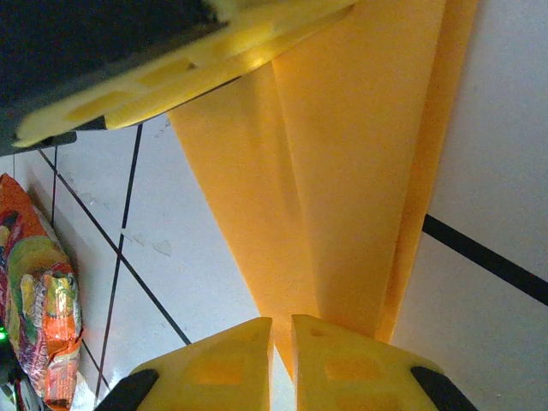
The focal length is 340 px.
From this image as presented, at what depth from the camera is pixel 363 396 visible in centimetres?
5.7

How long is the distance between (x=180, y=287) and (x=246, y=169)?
6.7 centimetres

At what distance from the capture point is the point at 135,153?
15.7cm

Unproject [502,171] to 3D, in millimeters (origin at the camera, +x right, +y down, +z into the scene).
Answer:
(44, -7, 65)

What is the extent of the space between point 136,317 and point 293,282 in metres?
0.114

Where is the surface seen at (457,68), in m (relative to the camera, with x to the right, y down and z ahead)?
(0.037, -0.028, 0.067)

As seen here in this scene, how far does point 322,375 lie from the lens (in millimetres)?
61

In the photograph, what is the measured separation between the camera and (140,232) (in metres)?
0.163

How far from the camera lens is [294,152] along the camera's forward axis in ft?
0.318

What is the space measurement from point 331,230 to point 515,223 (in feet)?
0.135

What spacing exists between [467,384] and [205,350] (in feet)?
0.190

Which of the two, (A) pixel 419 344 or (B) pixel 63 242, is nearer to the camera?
(A) pixel 419 344

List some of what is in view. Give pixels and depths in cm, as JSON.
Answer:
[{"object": "paper", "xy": [342, 171], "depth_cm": 8.7}, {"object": "packet", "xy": [38, 292], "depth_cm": 19.8}]

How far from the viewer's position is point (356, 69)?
0.263 feet

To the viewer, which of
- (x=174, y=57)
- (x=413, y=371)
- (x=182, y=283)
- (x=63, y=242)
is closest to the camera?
(x=174, y=57)

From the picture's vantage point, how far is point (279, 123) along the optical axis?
99 millimetres

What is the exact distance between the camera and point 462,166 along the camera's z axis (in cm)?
7.0

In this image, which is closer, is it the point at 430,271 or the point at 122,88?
the point at 122,88
